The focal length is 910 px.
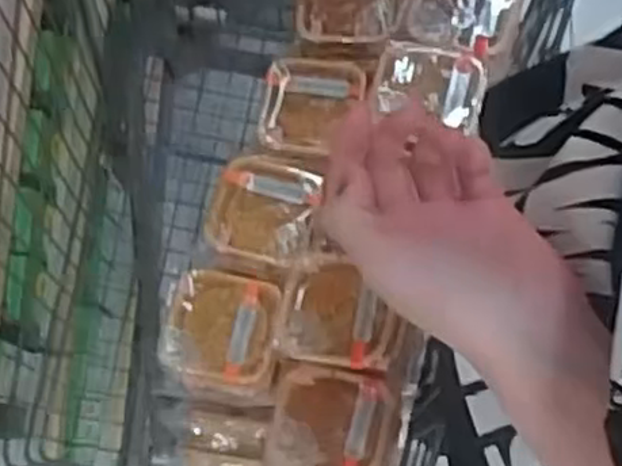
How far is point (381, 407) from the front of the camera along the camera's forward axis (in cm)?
74.3

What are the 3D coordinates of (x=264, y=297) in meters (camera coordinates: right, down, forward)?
(-0.040, 0.056, 0.789)

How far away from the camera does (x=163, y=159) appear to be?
1001mm

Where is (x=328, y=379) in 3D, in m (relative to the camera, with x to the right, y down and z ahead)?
(0.015, 0.123, 0.750)

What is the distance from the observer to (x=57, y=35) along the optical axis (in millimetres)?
911

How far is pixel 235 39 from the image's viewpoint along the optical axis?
3.471ft

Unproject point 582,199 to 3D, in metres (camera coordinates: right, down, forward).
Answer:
(0.118, -0.014, 0.391)

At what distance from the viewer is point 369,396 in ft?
2.453

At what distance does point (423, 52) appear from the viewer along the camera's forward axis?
31.58 inches

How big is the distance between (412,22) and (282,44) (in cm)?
26.1

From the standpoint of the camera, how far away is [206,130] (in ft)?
3.344

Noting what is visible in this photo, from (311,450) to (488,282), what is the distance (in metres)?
0.418

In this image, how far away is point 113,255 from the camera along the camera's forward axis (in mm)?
968

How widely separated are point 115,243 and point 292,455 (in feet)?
1.155

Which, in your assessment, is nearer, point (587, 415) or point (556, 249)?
point (587, 415)

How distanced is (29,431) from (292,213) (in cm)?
32.3

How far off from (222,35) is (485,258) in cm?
76.4

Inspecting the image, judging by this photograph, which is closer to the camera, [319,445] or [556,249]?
[556,249]

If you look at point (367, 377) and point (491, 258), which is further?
point (367, 377)

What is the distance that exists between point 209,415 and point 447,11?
1.386 feet

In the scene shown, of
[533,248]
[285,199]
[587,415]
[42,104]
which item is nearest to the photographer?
[587,415]

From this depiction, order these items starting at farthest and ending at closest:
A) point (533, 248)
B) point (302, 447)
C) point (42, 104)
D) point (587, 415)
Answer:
point (42, 104) → point (302, 447) → point (533, 248) → point (587, 415)

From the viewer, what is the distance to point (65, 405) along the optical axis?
908 millimetres
